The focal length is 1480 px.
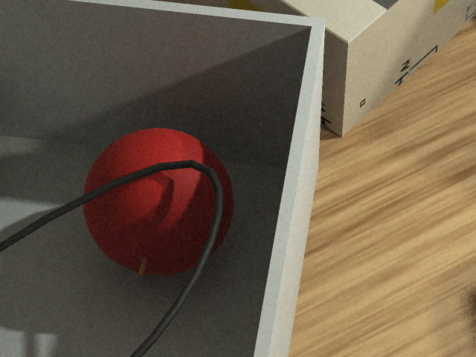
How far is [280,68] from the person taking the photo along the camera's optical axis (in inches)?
29.80

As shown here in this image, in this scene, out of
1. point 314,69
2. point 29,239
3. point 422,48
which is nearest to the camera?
point 314,69

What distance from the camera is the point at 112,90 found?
2.600ft

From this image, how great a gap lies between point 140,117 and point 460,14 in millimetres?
206

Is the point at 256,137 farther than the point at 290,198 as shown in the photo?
Yes

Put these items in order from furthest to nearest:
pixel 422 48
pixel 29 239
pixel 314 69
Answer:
pixel 422 48 > pixel 29 239 > pixel 314 69

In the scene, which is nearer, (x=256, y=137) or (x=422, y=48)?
(x=256, y=137)

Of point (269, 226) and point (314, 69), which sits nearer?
point (314, 69)

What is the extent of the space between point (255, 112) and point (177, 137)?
0.060 meters

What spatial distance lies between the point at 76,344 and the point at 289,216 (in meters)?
0.159

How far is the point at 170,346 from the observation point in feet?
2.476

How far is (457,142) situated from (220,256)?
15.5 cm

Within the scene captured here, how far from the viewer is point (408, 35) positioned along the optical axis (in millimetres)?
832

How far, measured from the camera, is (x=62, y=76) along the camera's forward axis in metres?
0.790

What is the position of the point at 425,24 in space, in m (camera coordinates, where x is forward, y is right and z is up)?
(0.841, 0.106, 0.088)

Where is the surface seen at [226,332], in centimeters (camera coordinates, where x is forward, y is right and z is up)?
(75.9, -0.6, -7.9)

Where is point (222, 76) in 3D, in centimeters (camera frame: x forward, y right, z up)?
(76.9, -0.8, 5.3)

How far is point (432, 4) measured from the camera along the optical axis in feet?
2.733

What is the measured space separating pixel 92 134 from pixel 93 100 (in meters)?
0.031

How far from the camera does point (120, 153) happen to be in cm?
73.8

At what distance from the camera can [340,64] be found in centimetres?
79.4

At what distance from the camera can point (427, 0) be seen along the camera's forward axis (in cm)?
82.5

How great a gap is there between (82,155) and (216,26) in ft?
0.441
